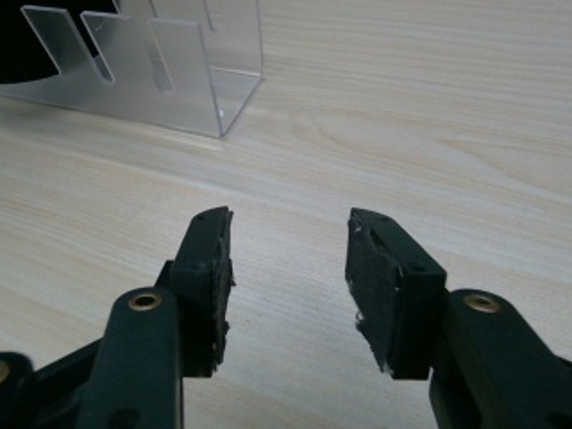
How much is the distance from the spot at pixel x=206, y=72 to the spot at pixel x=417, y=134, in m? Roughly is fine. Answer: 0.12 m.
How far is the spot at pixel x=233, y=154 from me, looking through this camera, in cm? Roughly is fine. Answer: 21 cm.
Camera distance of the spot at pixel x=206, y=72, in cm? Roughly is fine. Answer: 19 cm.
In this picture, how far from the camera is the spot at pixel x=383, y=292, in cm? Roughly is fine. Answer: 8 cm.
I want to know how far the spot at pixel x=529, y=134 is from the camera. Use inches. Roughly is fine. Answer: 8 in.
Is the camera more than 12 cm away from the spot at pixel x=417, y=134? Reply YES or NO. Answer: YES.
